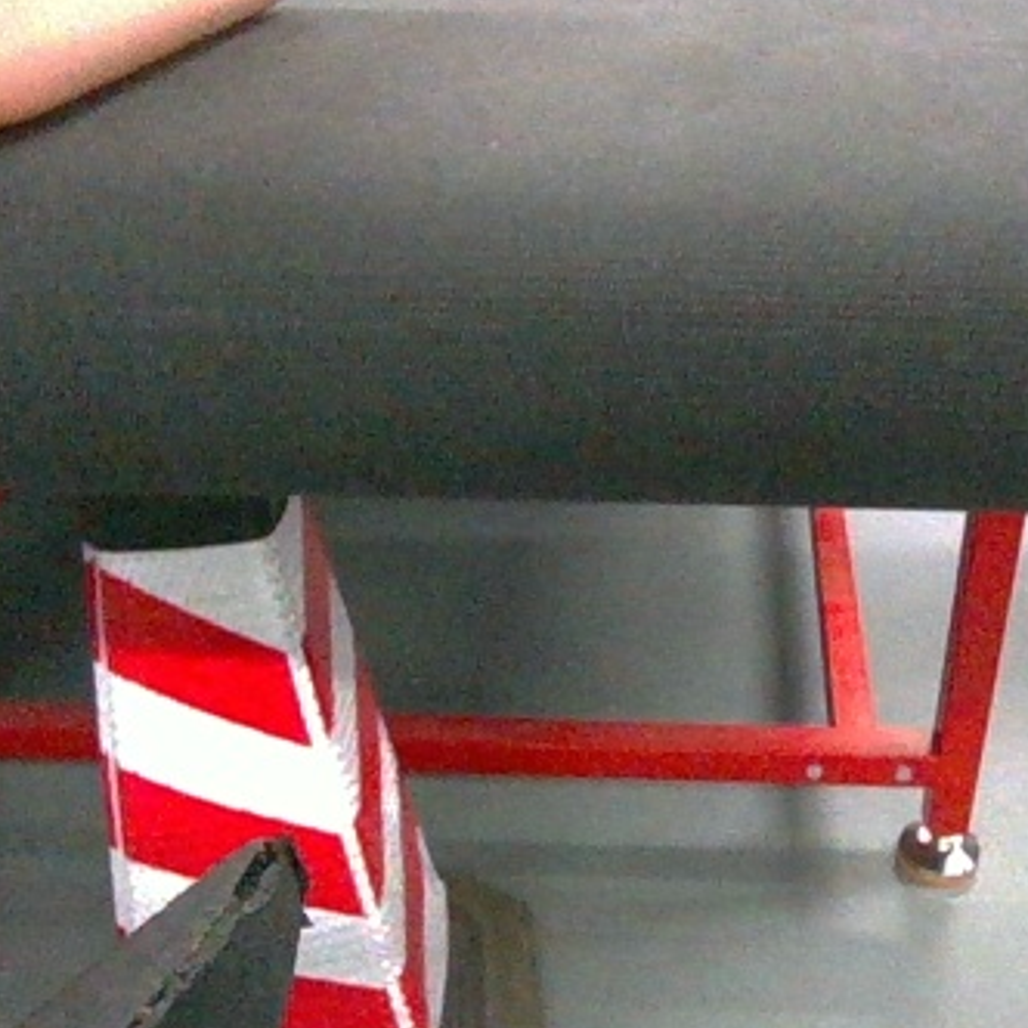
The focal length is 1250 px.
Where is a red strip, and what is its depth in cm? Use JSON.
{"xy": [159, 645], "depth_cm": 73.6}
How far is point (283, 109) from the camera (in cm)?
32.2
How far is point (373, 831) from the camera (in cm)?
85.9
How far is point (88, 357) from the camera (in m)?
0.297
